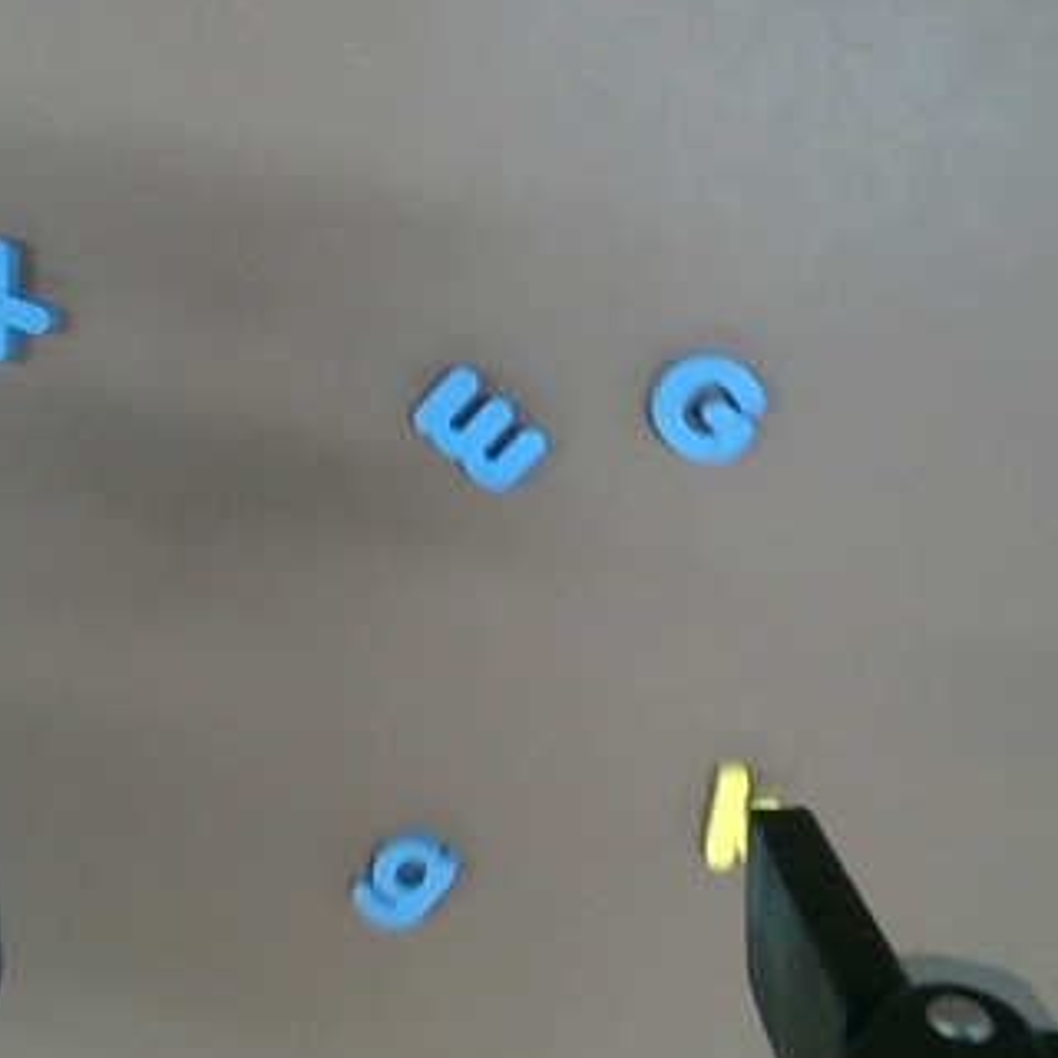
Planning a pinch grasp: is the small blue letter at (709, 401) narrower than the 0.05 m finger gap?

Yes

